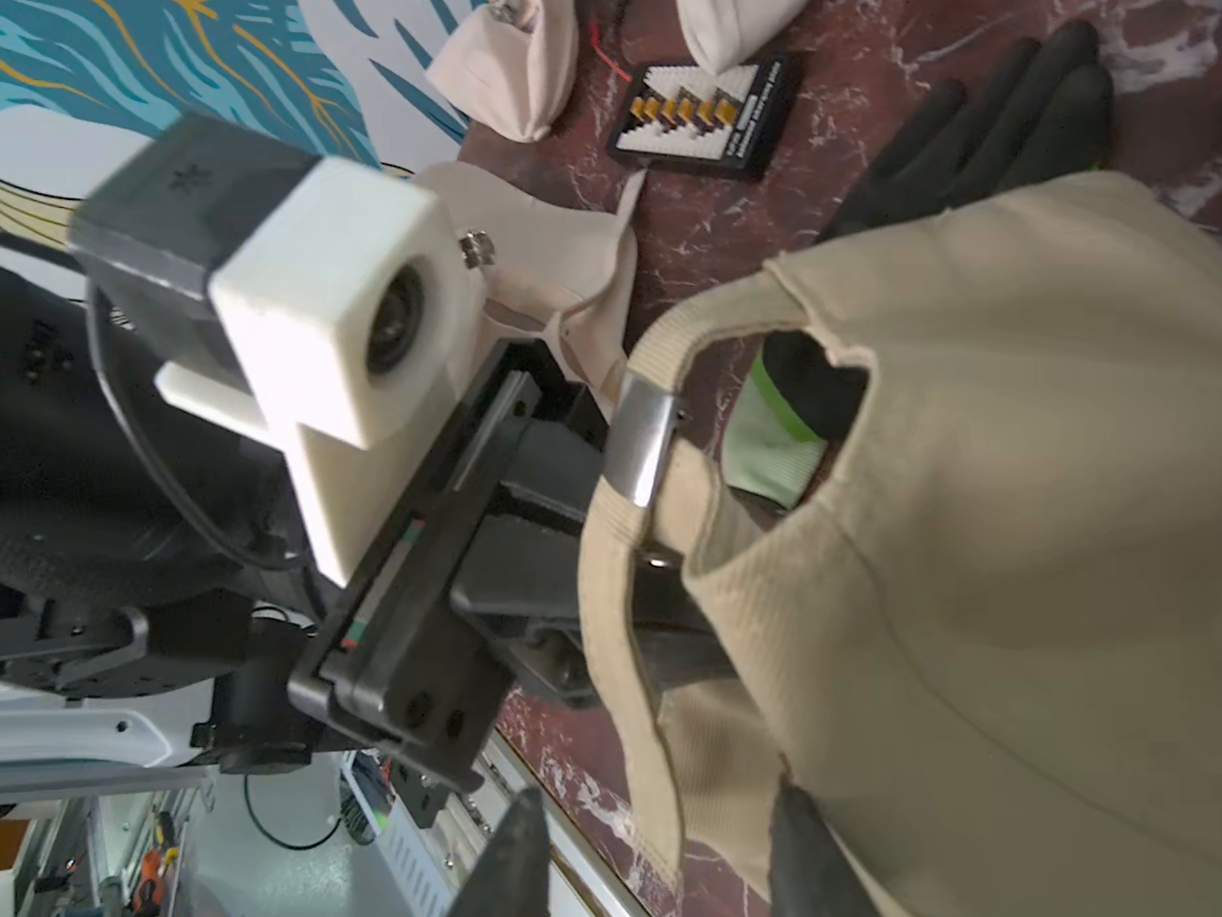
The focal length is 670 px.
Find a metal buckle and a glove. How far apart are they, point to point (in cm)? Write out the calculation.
Metal buckle: at (646, 407), depth ≈ 10.8 cm
Glove: at (964, 150), depth ≈ 31.0 cm
Gap in the image plane ≈ 18.8 cm
Depth gap = 31.0 - 10.8 = 20.2 cm
Distance = sqrt(gap in the image plane^2 + depth gap^2) = sqrt(18.8^2 + 20.2^2) = 27.6 cm
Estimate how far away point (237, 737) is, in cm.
40.7
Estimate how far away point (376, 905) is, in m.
0.498
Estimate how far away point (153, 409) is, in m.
0.161
